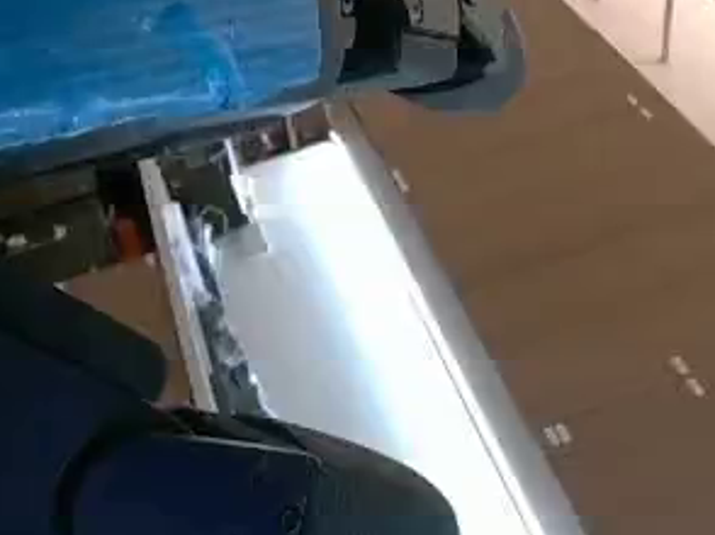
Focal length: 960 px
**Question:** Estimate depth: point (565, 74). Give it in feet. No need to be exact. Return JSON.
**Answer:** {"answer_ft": 11}

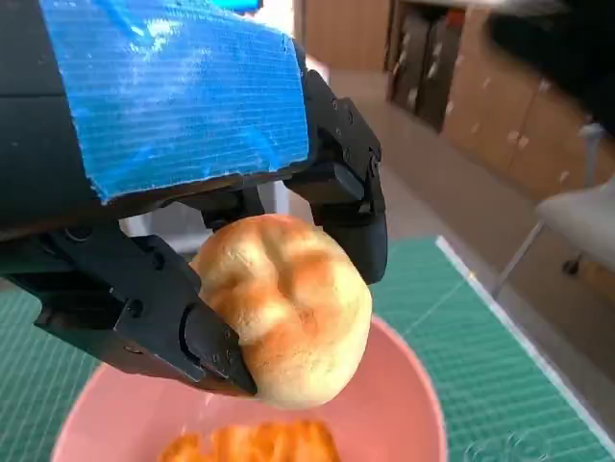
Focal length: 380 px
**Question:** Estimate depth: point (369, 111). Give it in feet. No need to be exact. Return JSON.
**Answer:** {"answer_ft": 10}

